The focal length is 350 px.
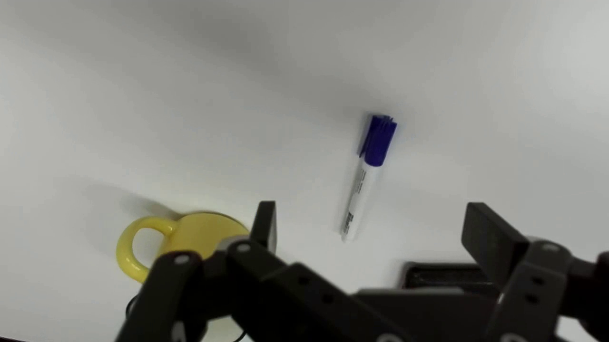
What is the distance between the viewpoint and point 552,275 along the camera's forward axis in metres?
0.095

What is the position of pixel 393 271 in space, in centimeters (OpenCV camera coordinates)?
(9.4, 10.6, 37.6)

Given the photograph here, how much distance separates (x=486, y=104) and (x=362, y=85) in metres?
0.094

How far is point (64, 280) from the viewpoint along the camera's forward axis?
389 millimetres

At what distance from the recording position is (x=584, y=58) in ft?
0.781

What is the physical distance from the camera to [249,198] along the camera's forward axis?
0.316 m

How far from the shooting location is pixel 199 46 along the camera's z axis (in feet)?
0.769

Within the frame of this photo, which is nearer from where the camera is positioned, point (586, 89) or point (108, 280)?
point (586, 89)

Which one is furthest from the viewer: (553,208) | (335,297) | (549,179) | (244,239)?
(553,208)

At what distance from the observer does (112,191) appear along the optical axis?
12.29 inches

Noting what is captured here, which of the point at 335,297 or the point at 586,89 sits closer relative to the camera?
the point at 335,297

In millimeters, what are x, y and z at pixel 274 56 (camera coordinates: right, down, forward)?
(-21, -80, 238)

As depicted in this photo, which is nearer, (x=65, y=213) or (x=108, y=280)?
(x=65, y=213)

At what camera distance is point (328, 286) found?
0.298 ft

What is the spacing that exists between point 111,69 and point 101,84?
1.6 centimetres

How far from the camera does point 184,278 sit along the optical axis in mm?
100

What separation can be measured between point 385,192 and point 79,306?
1.268ft

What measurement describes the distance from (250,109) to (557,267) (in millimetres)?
211

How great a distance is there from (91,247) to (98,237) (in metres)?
0.021

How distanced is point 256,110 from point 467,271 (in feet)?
0.901

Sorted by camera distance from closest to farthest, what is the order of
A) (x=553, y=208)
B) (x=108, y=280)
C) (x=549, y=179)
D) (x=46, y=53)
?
1. (x=46, y=53)
2. (x=549, y=179)
3. (x=553, y=208)
4. (x=108, y=280)

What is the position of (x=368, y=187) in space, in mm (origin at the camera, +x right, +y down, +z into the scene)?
(53, 13, 298)

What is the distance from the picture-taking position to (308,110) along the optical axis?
26.3 centimetres
